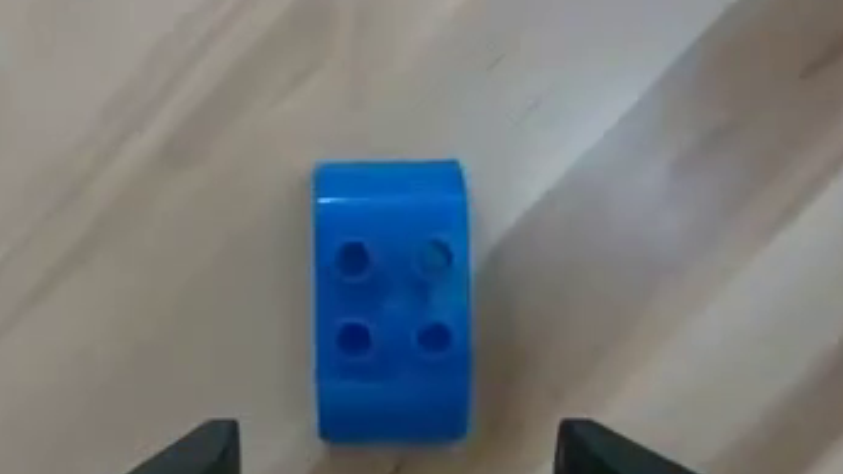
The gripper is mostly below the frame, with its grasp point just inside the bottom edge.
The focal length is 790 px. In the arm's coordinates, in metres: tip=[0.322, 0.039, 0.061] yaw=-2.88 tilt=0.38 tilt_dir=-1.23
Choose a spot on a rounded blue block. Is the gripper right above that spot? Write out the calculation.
Rounded blue block: at (389, 304)
Spot straight below the gripper: (394, 422)
Offset right in the picture ~ -0.001 m
Offset up in the picture ~ 0.025 m
Picture right, in the arm's axes = (cos(yaw), sin(yaw)) = (cos(-2.88), sin(-2.88)) = (-0.966, -0.259)
Picture up, in the arm's axes = (-sin(yaw), cos(yaw)) = (0.259, -0.966)
Move = offset right * picture right + offset up * picture up = -0.001 * (-0.966, -0.259) + 0.025 * (0.259, -0.966) = (0.007, -0.024) m
New position = tip + move = (0.322, 0.039) + (0.007, -0.024) = (0.329, 0.015) m
Distance to move = sqrt(0.007**2 + (-0.024)**2) = 0.025 m
Lined up (within 0.02 m)? 0.025 >= 0.02, so no
